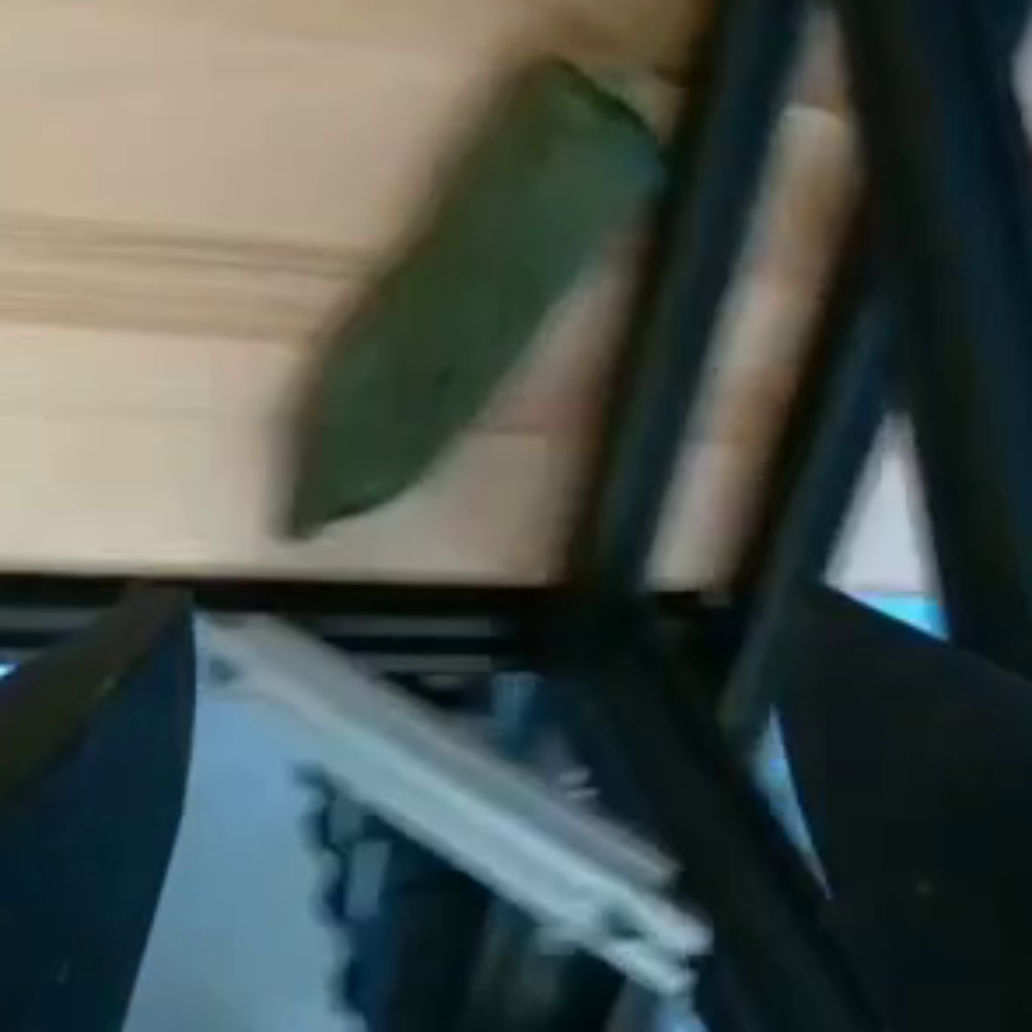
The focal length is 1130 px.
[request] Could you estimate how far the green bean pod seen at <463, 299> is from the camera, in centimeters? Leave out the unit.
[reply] 25
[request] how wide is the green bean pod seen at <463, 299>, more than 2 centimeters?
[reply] Yes
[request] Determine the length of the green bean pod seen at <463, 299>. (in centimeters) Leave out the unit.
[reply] 13
